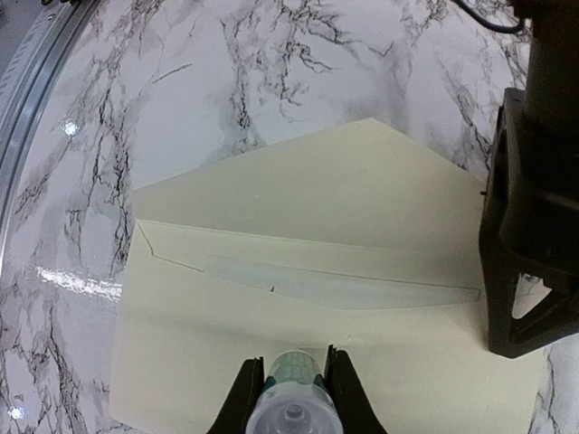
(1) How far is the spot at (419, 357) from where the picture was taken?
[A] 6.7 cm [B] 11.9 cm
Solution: B
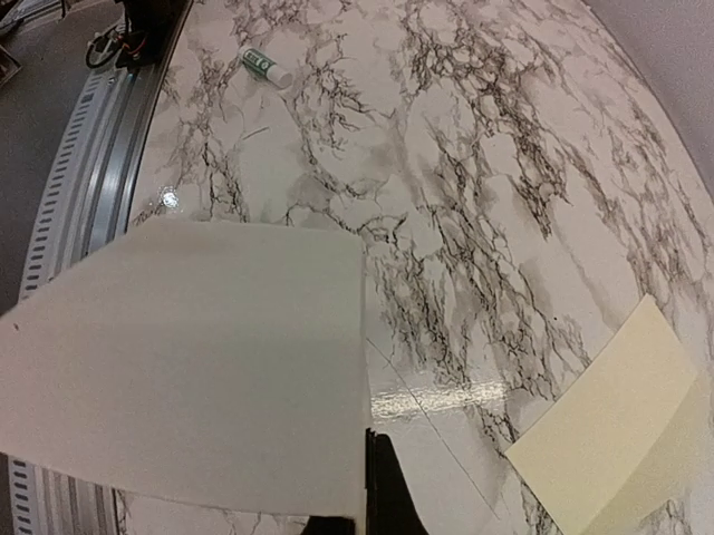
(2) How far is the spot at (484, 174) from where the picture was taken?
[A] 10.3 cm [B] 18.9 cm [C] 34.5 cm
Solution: C
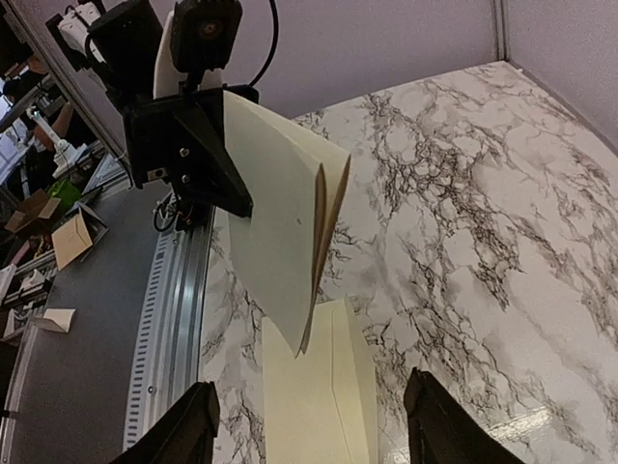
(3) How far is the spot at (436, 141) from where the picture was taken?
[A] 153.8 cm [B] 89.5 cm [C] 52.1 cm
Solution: C
